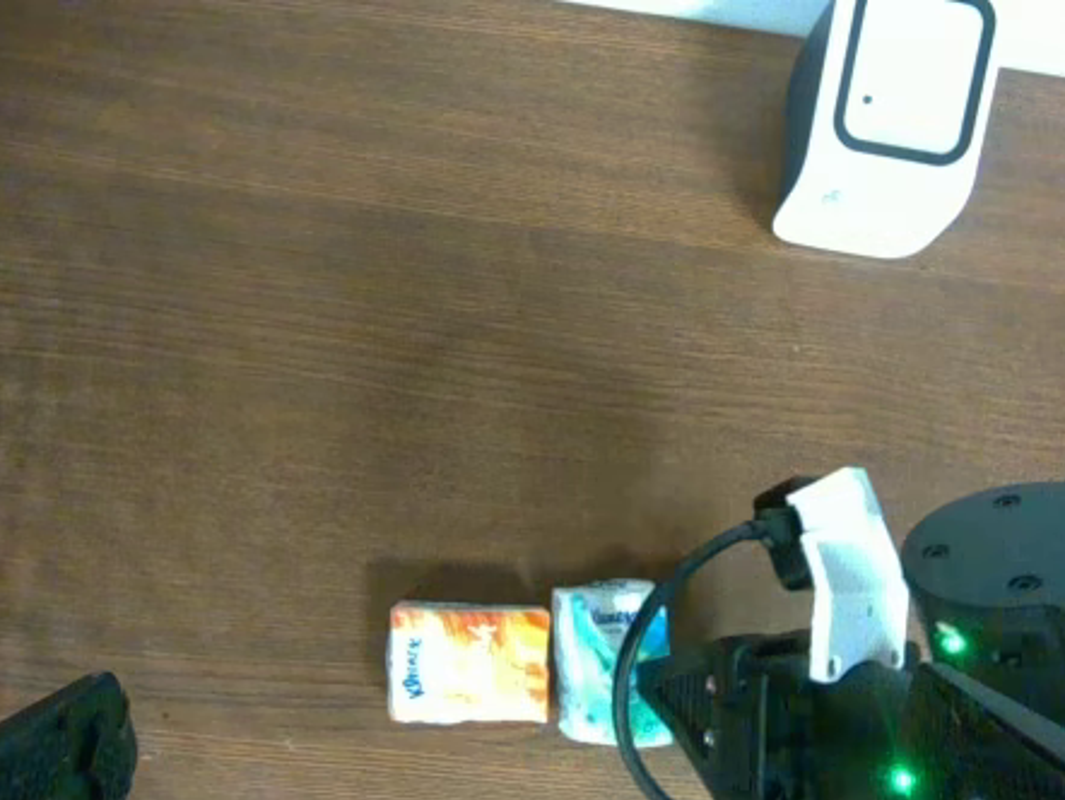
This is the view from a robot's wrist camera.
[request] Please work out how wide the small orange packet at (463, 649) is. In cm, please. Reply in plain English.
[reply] The breadth of the small orange packet at (463, 649) is about 7.3 cm.
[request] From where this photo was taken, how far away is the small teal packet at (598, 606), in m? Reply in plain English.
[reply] From where the picture was taken, the small teal packet at (598, 606) is about 0.371 m away.
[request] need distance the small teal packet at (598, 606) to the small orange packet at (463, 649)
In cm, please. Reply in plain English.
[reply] The straight-line distance between the small teal packet at (598, 606) and the small orange packet at (463, 649) is 6.6 cm.
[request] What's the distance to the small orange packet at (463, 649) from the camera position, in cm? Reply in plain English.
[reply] The small orange packet at (463, 649) has a depth from the camera of 36.2 cm.
